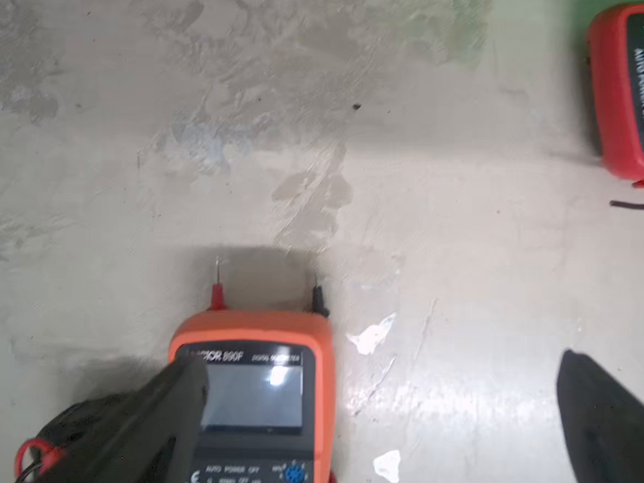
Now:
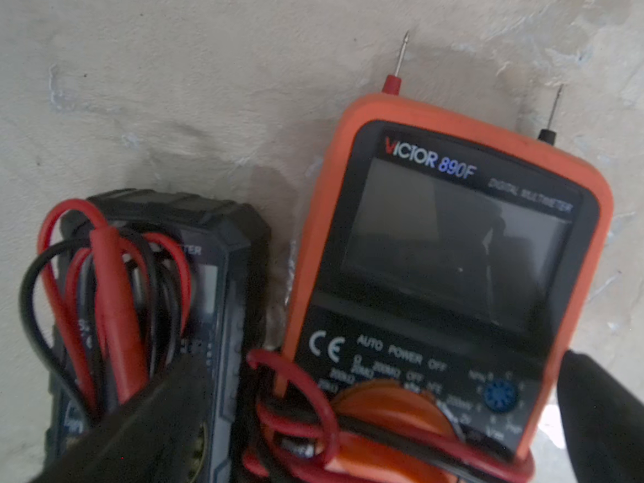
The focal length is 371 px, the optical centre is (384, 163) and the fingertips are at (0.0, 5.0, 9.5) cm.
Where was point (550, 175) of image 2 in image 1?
[283, 344]
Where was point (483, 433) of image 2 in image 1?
out of view
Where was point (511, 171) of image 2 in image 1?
[263, 347]
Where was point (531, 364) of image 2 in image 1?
[305, 452]
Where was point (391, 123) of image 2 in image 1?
[192, 343]
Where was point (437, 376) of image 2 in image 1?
[255, 476]
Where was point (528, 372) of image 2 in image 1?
[305, 456]
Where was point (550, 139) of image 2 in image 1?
[319, 292]
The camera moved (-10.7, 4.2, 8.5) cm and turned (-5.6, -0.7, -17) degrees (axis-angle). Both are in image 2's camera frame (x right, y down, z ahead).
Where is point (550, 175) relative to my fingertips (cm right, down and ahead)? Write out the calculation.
In image 1: (283, 344)
Lens distortion: small
Without the rotation = (283, 344) rotated by (5.6, 0.7, 17) degrees = (250, 266)
Disparity in x = 250 - 550 = -300 px
Pixels from centre = 250 - 384 = -134 px
Depth = (focal length × move right - pixels from centre × move ahead) / disparity = (371 × (-10.7) - (-134) × 8.5) / (-300) = (-3969.7 - (-1139)) / (-300) = -2830.7 / (-300) = 9.4 cm
Right of the camera = (x - centre x) × depth / focal length = (550 - 384) × 9.4 / 371 = 4.2 cm
Down from the camera = (y - centre y) × depth / focal length = (175 - 163) × 9.4 / 371 = 0.3 cm
Offset = (right, down, depth) - fingertips = (4.2, 0.3, 9.4) - (0.0, 5.0, 9.5) = (4.2, -4.7, -0.1) cm
If I closed now, would that point be between the fingertips? no
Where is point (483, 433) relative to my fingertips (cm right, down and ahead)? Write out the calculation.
In image 1: out of view, so can't triangulate
Depth ≈ 10.1 cm
Right of the camera ≈ 2.7 cm
Down from the camera ≈ 6.9 cm
Offset = (right, down, depth) - fingertips = (2.7, 6.9, 10.1) - (0.0, 5.0, 9.5) = (2.7, 1.9, 0.6) cm
If I closed now, would that point be between the fingertips? no
